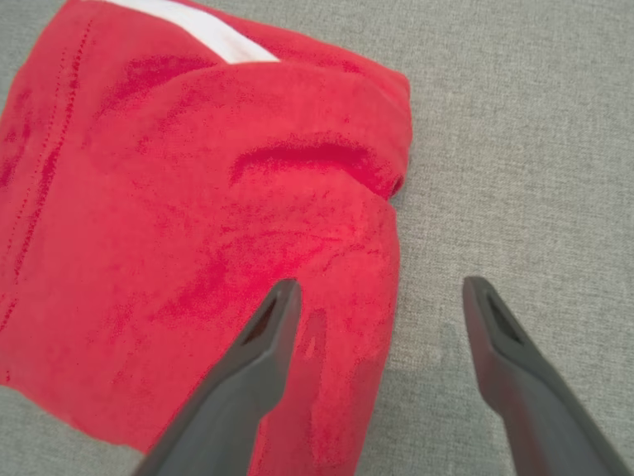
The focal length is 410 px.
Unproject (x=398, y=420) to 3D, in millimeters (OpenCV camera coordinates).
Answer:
(33, 73, 157)

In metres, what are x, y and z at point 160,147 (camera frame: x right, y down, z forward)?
(-0.053, -0.031, 0.149)

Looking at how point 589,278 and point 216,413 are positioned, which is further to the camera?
point 589,278

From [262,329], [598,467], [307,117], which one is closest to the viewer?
[598,467]

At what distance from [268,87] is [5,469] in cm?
19.4

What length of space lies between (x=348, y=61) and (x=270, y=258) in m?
0.081

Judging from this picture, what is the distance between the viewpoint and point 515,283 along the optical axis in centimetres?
16.5

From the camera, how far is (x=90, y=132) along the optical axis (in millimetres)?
156

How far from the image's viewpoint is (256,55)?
0.146 m

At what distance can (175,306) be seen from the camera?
0.144 metres

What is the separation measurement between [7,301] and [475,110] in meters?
0.207

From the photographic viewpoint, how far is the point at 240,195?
5.62 inches

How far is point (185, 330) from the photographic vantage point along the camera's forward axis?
14.3 cm

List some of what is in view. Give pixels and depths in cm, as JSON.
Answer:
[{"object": "folded red cloth garment", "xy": [183, 208], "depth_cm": 14.7}]

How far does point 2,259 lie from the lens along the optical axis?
15.7 cm

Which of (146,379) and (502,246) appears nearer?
(146,379)

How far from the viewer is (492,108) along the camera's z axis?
7.50 inches

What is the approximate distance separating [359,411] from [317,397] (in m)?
0.014
